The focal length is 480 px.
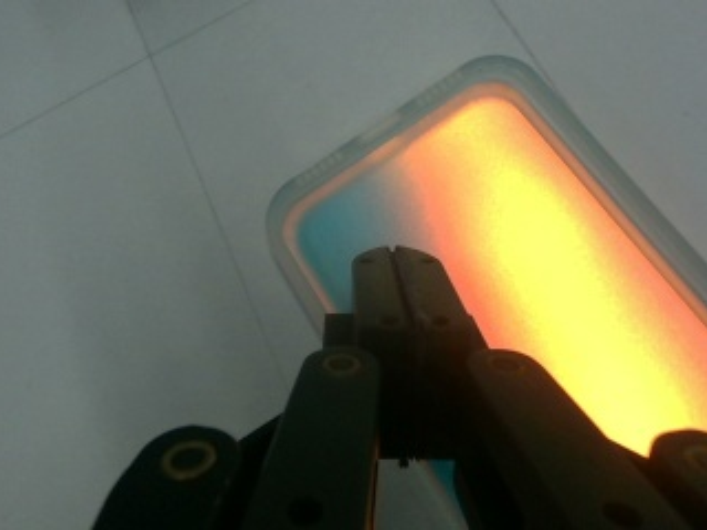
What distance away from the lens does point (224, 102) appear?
0.440 feet

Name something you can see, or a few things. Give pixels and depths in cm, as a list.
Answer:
- case (553, 274): 10.9 cm

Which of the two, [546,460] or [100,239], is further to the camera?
[100,239]

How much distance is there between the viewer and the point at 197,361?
119 mm

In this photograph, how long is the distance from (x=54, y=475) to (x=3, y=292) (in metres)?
0.053

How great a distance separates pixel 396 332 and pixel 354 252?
4.6 centimetres

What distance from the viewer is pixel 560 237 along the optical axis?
0.111 m

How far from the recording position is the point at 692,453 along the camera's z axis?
0.054 meters

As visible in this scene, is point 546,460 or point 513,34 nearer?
point 546,460

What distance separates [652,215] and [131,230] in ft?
0.427

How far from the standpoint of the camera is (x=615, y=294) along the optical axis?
0.106 metres

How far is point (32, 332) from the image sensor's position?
12.8 centimetres

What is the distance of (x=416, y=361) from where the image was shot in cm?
7.4

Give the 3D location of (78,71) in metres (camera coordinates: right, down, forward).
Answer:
(-0.085, -0.060, 0.146)

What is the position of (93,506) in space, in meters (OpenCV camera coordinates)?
(-0.063, 0.059, 0.115)

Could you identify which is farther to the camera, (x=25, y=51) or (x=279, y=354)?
(x=25, y=51)

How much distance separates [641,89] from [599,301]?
0.176ft

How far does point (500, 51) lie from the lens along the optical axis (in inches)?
4.89
